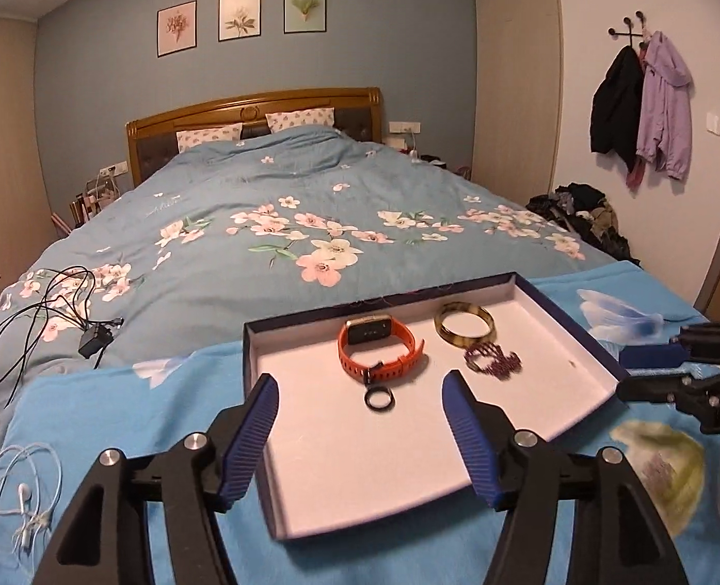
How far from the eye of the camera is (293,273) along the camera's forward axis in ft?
1.619

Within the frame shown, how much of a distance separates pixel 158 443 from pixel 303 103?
215.7 centimetres

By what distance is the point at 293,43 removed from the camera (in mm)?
1641

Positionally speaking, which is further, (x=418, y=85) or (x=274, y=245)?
(x=418, y=85)

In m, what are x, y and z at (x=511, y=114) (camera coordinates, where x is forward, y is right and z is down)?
(1.858, 1.097, -1.296)

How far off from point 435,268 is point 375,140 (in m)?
1.865

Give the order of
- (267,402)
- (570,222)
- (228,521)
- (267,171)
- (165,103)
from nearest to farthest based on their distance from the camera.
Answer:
(267,402)
(228,521)
(267,171)
(570,222)
(165,103)

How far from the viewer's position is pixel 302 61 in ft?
5.684

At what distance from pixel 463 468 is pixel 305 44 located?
2384 mm

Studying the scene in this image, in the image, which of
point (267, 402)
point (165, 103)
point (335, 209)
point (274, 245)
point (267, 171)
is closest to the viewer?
point (267, 402)

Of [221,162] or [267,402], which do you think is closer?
[267,402]

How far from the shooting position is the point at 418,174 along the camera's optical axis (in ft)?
4.050

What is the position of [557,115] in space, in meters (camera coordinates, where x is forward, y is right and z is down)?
(1.477, 1.232, -1.111)

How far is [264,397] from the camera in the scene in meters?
0.101

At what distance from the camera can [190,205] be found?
0.811 meters

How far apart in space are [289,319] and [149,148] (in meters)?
2.163

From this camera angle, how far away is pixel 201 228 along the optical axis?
65.0 centimetres

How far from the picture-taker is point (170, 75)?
149.1 centimetres

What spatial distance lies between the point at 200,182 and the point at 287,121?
866 mm

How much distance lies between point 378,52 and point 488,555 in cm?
252.9

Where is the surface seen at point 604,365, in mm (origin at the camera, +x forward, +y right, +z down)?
(225, 228, 67)

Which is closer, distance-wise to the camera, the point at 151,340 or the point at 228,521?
the point at 228,521

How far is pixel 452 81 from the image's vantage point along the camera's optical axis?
205.5cm
